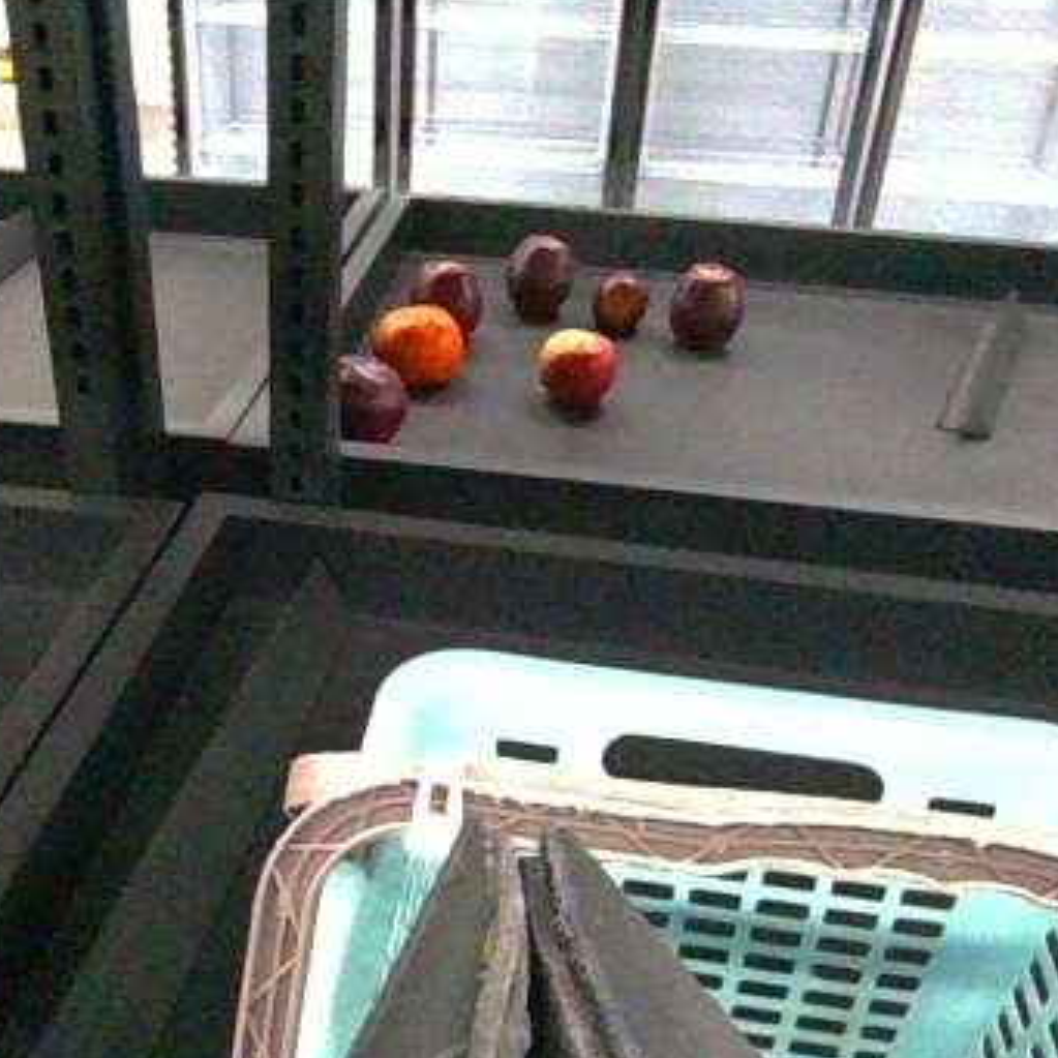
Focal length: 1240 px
Q1. Estimate how far from the lens the apple near [575, 361] is. In cm, please.
A1. The apple near [575, 361] sits about 120.6 cm away.

Q2. I need the actual distance from the apple near [575, 361] to the dark tray near [271, 622], not the on-screen one. In cm, please.
A2. It's about 48.8 cm.

Q3. Ignore everything else; how wide is the apple near [575, 361]? In cm, please.
A3. 7.5 cm

Q4. How far does the dark tray near [271, 622] lie from the point of view of this shot? In cm, please.
A4. The depth is 87.5 cm.

